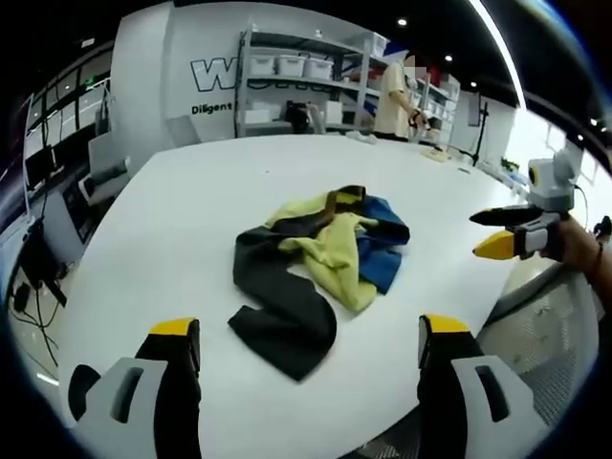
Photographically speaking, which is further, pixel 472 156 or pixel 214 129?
pixel 214 129

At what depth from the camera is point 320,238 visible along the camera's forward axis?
0.27 m

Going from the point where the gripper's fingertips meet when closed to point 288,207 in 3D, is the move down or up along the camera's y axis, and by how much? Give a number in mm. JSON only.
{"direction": "up", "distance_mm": 85}

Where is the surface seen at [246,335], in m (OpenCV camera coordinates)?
(-0.063, 0.103, 0.172)

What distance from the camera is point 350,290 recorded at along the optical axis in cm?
21.5

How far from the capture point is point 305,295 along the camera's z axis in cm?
20.8

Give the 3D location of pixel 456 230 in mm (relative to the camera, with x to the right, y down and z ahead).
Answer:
(341, 4, 386)

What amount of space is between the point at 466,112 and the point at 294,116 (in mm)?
4267

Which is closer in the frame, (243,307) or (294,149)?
(243,307)

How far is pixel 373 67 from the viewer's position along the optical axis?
2322 mm

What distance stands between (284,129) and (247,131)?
1.535 ft

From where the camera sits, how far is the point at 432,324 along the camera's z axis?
83mm

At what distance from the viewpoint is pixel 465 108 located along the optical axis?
3117 mm

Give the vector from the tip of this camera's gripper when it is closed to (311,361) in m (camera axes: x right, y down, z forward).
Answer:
(0.003, 0.071, 0.034)

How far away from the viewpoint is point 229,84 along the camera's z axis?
1934mm

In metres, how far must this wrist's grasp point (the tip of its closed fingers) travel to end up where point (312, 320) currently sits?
0.07

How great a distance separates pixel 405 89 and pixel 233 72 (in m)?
2.04

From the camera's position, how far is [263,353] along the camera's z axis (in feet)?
0.53

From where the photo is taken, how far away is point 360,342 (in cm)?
18.4

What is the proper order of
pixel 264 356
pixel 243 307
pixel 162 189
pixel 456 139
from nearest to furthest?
pixel 264 356, pixel 243 307, pixel 162 189, pixel 456 139

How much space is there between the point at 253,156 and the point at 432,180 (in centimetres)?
69.1

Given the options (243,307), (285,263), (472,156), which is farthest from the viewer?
(472,156)

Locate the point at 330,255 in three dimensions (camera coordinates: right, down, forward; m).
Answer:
(0.025, 0.033, 0.253)

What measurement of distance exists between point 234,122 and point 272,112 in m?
0.53

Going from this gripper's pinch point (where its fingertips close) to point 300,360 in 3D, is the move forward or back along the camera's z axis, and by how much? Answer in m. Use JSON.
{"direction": "forward", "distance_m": 0.033}

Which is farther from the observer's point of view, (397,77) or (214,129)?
(214,129)

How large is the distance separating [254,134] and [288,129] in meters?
0.41
